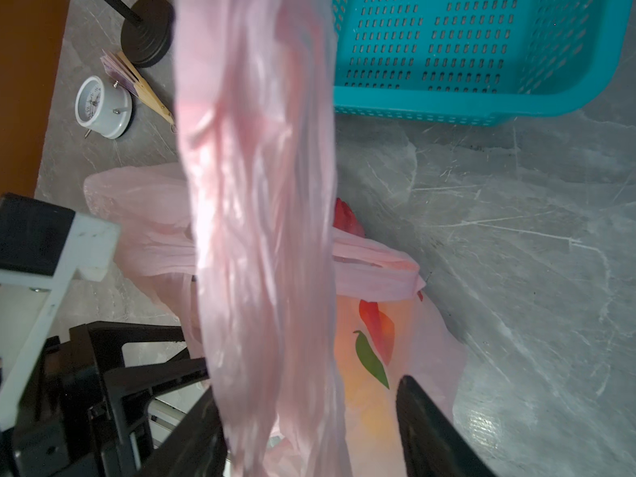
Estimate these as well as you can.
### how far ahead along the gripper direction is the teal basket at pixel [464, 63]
Something like 27.8 cm.

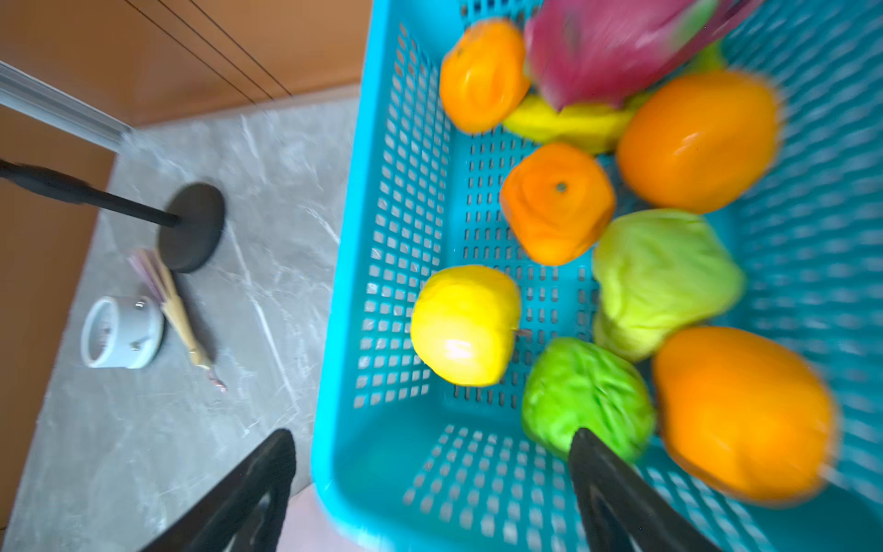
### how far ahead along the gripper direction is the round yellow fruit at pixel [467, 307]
Something like 9.3 cm.

